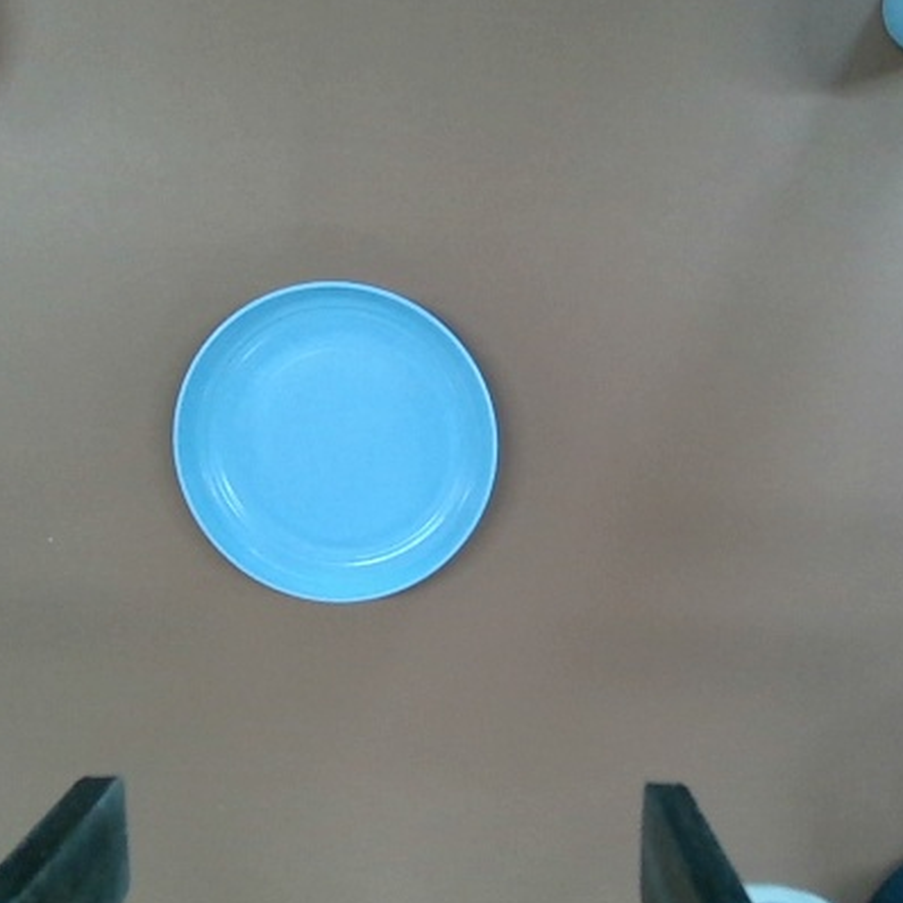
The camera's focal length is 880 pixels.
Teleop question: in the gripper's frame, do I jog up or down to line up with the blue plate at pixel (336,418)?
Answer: up
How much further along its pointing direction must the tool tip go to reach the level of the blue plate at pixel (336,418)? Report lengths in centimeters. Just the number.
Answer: 40.2
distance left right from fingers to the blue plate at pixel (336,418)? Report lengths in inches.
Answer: 2.2 left
